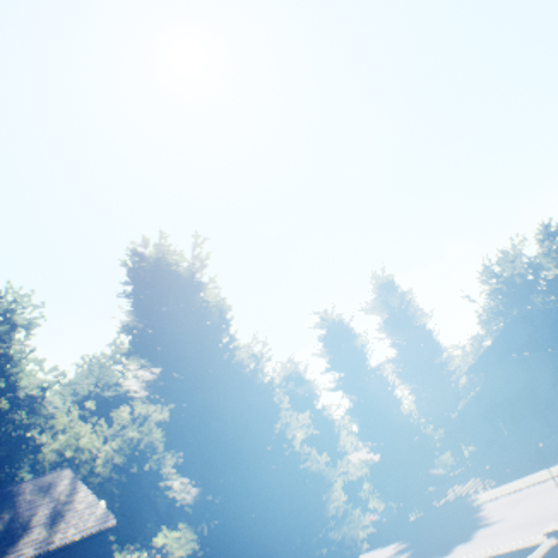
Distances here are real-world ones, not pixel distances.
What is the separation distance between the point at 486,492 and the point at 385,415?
9154 millimetres

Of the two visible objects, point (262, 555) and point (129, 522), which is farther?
point (129, 522)

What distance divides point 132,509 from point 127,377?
1623cm

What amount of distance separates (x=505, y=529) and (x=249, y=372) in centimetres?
1092

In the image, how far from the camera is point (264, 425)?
66.8ft

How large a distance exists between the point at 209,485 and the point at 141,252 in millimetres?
10007

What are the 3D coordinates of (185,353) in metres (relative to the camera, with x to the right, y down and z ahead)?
(-3.29, 2.86, 21.12)

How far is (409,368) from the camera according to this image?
2475 inches

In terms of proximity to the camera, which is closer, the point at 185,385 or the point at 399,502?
the point at 185,385

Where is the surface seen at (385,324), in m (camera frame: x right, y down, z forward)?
(13.28, 5.70, 65.00)

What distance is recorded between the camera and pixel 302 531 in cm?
1720

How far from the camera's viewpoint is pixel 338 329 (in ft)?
127

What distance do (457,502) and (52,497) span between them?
73.3 feet

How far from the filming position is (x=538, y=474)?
85.4 ft

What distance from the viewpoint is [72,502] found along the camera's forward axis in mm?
28144

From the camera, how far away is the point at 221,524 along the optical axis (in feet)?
57.3

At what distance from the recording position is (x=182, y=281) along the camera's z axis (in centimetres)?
2204

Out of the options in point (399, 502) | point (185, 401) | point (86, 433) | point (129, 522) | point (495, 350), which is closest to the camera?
point (185, 401)

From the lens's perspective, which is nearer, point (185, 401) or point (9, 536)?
point (185, 401)

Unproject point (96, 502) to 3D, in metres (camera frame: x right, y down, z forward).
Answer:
(-8.61, 11.02, 27.98)

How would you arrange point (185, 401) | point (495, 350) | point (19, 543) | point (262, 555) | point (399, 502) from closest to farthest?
point (262, 555)
point (185, 401)
point (19, 543)
point (399, 502)
point (495, 350)

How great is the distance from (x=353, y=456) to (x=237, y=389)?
133 ft

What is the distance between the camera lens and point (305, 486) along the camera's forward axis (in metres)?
18.5
